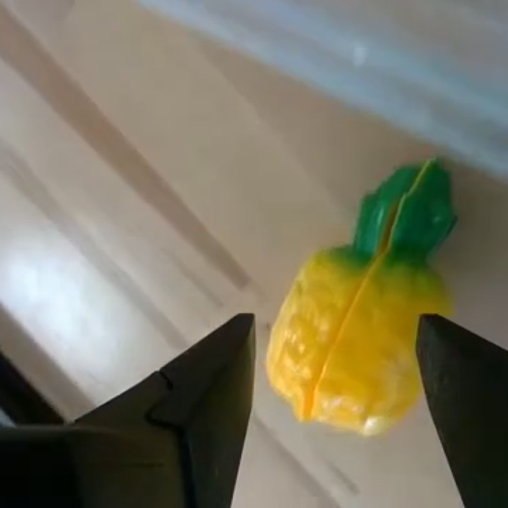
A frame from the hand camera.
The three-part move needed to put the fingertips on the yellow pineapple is 0.2 inches right, 0.0 inches up and 0.2 inches forward.
